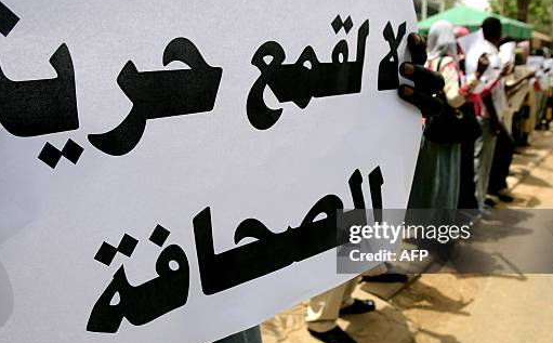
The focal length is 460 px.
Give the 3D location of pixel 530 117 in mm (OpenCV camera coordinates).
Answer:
(3354, -714, 6040)

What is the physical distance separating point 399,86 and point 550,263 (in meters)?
2.34

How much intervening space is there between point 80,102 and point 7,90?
0.08 m

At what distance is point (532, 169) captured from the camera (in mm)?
5059

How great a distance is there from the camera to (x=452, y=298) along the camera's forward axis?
2.37 metres

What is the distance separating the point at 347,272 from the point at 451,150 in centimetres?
199

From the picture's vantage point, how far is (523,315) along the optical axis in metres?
2.22

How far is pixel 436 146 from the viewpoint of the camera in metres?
2.57

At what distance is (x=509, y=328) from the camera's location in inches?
83.2

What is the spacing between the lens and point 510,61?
3.36m

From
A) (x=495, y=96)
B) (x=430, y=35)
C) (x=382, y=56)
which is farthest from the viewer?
(x=495, y=96)

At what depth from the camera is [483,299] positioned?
2.36 meters

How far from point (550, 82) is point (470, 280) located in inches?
231

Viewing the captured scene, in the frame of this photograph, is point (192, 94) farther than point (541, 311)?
No

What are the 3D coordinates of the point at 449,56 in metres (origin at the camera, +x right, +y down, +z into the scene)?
(0.92, -0.61, 2.44)

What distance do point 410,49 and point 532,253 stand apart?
8.04 feet

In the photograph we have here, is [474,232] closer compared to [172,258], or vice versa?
[172,258]

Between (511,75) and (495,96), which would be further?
(511,75)

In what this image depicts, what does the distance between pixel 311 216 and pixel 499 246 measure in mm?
2601

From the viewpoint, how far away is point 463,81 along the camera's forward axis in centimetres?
253

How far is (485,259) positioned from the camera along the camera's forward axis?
280 cm

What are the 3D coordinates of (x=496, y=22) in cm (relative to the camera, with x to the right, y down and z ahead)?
(142, -97, 297)

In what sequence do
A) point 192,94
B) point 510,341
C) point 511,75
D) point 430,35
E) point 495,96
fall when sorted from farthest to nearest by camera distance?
1. point 511,75
2. point 495,96
3. point 430,35
4. point 510,341
5. point 192,94
